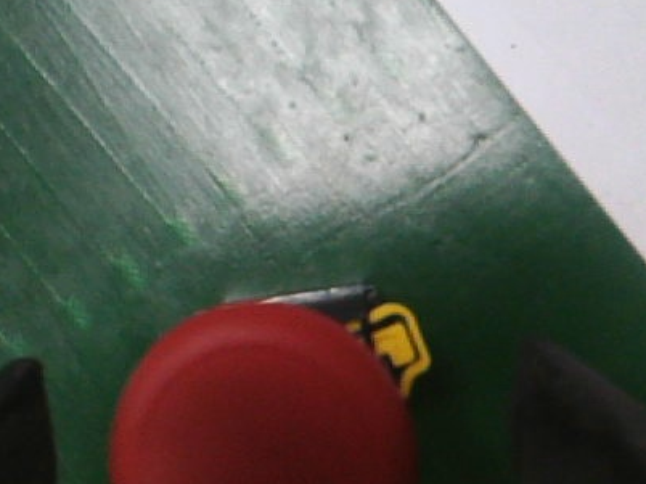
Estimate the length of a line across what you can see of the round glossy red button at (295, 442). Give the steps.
Real size ≈ 4.7 cm
Endpoints: (110, 442), (413, 442)
Size in the image = 413 − 110 = 303 px
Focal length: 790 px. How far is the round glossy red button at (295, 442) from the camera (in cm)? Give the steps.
Distance from the camera = focal length × real size ÷ size in the image = 790 × 4.7 ÷ 303 = 12.3 cm
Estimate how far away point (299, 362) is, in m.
0.119
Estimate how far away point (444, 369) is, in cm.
16.6
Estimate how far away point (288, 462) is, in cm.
11.6
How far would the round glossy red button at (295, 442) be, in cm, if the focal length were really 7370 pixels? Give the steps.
Distance from the camera = focal length × real size ÷ size in the image = 7370 × 4.7 ÷ 303 = 114.3 cm
